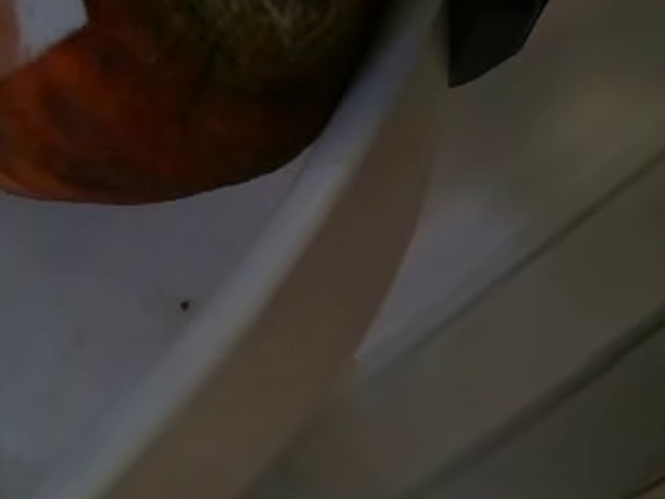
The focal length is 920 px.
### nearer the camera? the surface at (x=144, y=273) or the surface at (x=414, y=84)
surface at (x=414, y=84)

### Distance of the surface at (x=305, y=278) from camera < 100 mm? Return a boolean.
true

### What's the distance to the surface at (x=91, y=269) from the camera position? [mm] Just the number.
128

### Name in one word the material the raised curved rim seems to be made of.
Plastic

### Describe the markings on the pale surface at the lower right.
It has dark, roughly parallel lines running diagonally across it.

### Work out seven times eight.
Seven times eight is fifty-six.

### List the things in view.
There is a rounded orange and dark greenish-brown object, a white surface with a curved raised rim, a small dark speck, a black object at the top edge, and a pale lined surface.

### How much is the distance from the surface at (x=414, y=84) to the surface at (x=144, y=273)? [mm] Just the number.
66

